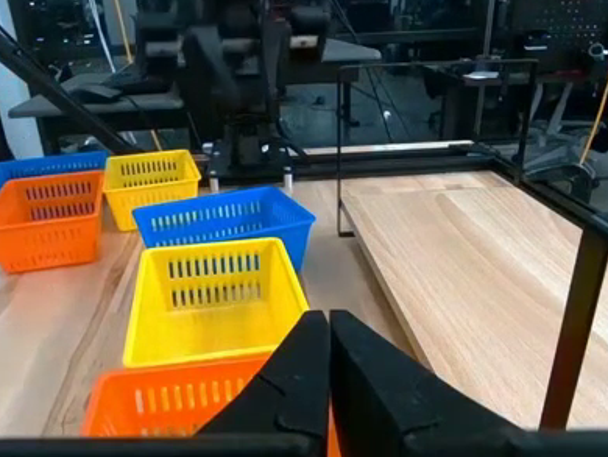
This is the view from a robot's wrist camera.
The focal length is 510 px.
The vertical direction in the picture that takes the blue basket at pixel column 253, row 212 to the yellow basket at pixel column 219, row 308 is down.
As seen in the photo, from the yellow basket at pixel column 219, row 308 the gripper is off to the right.
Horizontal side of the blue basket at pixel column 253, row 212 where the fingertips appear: right
